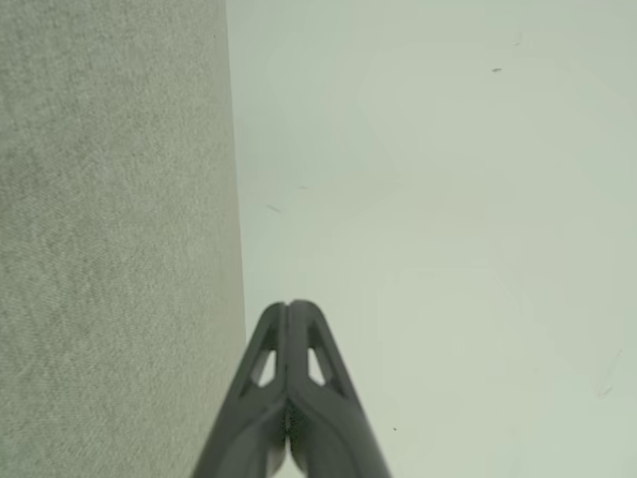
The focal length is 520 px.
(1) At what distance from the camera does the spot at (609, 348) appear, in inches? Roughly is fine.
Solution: approx. 18 inches
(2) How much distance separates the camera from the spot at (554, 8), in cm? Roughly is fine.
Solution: approx. 41 centimetres
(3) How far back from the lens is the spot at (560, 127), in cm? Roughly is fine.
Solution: approx. 42 centimetres
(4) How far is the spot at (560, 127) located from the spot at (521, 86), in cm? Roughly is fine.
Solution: approx. 4 centimetres
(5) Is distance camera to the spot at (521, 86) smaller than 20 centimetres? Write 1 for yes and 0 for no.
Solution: 0
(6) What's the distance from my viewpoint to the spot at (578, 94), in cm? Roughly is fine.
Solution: approx. 42 centimetres
